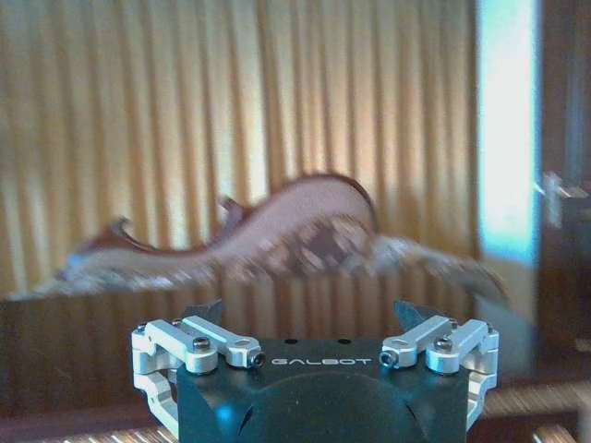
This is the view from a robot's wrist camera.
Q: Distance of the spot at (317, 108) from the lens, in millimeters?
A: Around 2514 mm.
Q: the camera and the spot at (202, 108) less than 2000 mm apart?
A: No.
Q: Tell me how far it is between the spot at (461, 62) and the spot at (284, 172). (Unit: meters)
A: It comes to 1.508 m.
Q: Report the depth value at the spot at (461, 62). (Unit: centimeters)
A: It's 258.7 cm away.
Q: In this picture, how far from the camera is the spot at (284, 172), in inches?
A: The depth is 99.4 in.
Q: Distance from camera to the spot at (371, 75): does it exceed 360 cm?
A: No.
